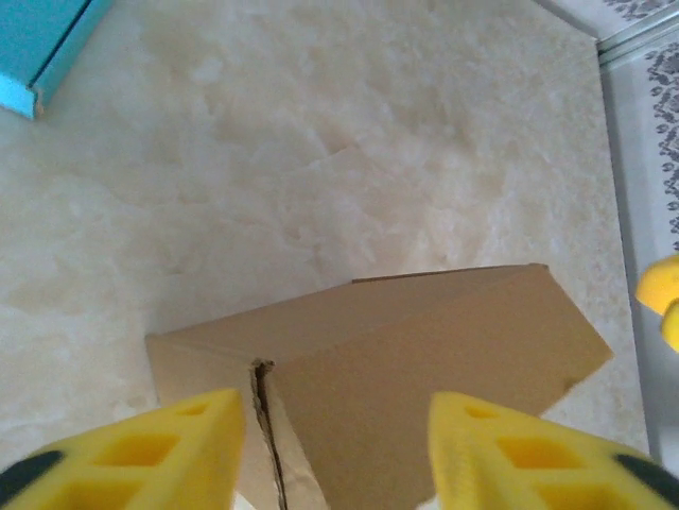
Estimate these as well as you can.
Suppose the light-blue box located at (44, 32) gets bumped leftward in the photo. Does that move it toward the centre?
no
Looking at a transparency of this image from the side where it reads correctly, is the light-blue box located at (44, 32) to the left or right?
left
